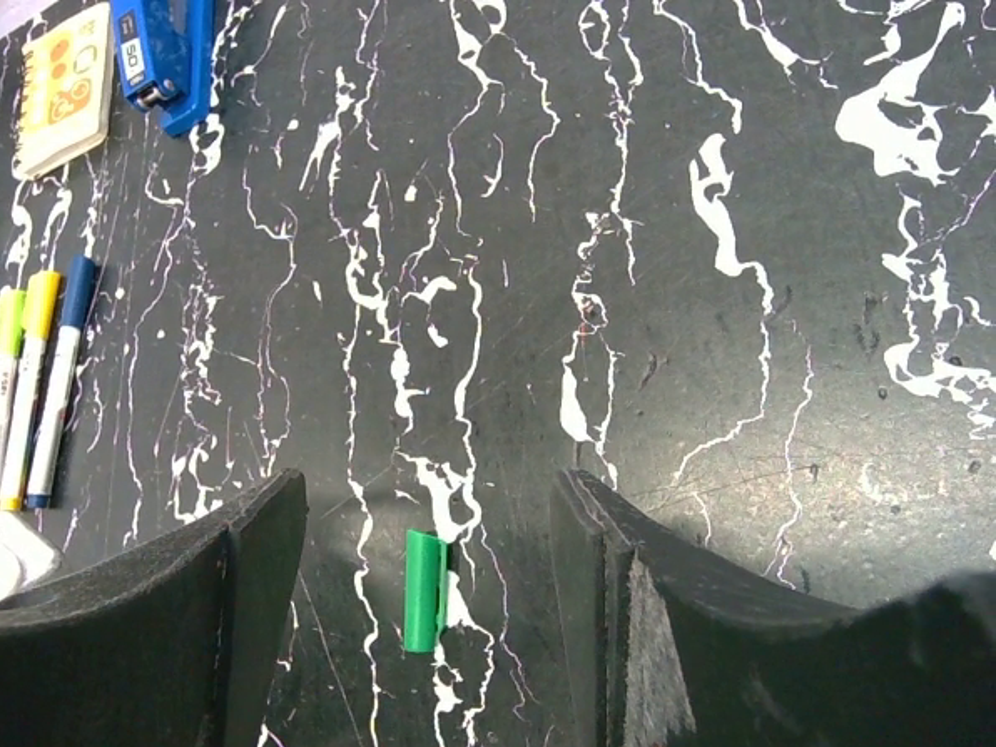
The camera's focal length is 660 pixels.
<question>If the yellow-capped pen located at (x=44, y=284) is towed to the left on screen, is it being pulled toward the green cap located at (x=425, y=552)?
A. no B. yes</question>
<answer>A</answer>
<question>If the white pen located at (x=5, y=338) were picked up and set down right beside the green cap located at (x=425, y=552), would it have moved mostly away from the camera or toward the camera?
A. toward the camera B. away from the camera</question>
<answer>A</answer>
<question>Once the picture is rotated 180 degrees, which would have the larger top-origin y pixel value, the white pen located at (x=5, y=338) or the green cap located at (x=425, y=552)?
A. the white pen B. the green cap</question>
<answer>A</answer>
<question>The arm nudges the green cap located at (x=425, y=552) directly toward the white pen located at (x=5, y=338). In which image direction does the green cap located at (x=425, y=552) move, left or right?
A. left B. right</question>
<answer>A</answer>
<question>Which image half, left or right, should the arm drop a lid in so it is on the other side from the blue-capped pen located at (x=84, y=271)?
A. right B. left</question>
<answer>A</answer>
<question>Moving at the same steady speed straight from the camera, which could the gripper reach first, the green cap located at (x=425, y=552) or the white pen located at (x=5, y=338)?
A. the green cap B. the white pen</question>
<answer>A</answer>
